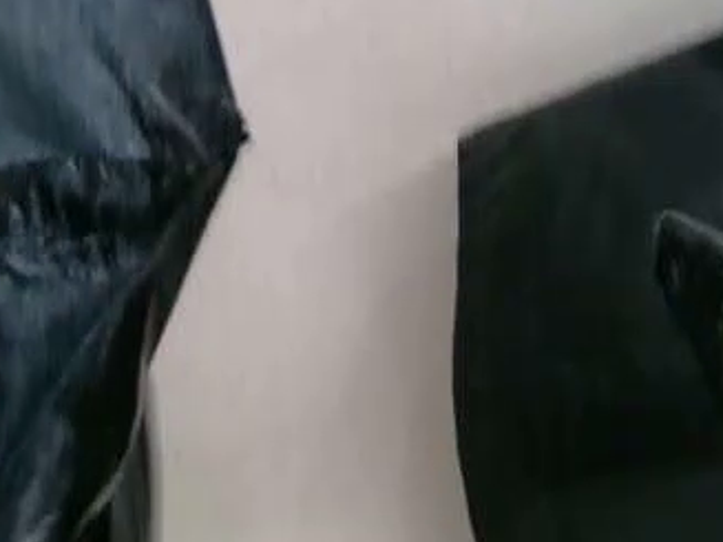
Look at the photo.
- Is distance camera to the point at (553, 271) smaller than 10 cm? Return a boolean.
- false
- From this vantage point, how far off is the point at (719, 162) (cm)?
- roughly 21.8 cm
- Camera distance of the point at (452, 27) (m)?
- roughly 0.303 m
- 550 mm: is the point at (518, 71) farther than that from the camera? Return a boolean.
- false
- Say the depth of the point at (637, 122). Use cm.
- roughly 23.2 cm
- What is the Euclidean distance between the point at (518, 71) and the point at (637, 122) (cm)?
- roughly 6.8 cm
